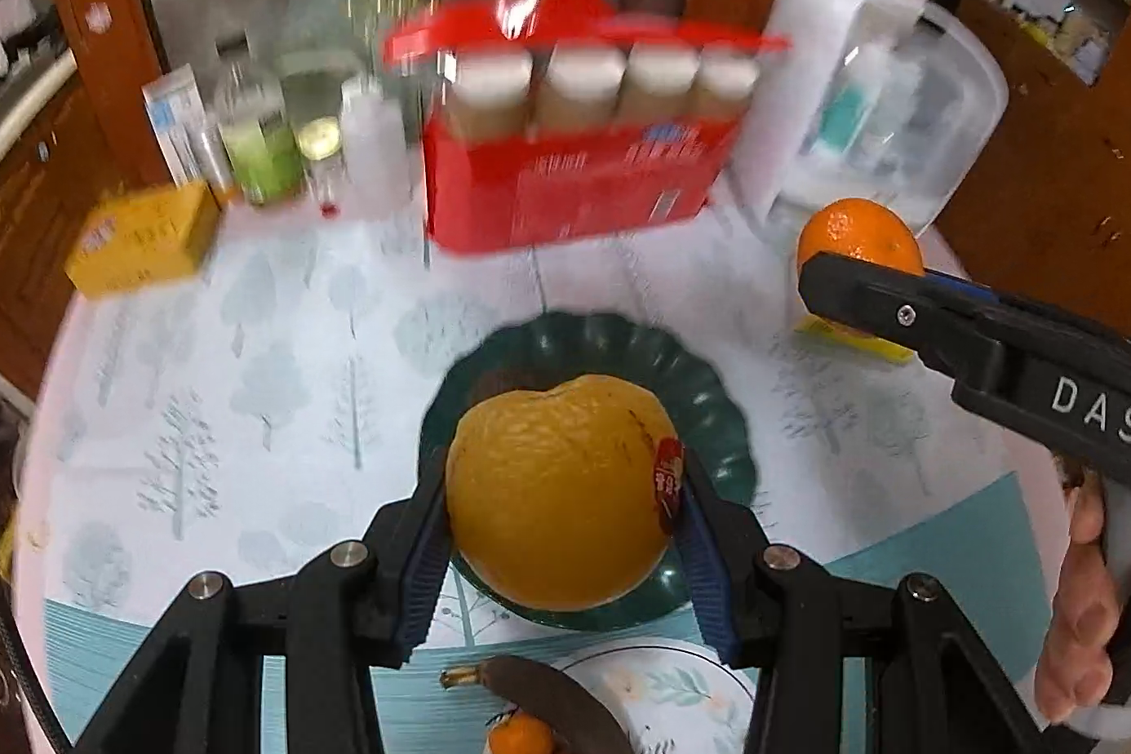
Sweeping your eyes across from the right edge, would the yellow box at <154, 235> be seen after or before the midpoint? after
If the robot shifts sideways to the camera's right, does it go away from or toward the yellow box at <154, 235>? away from
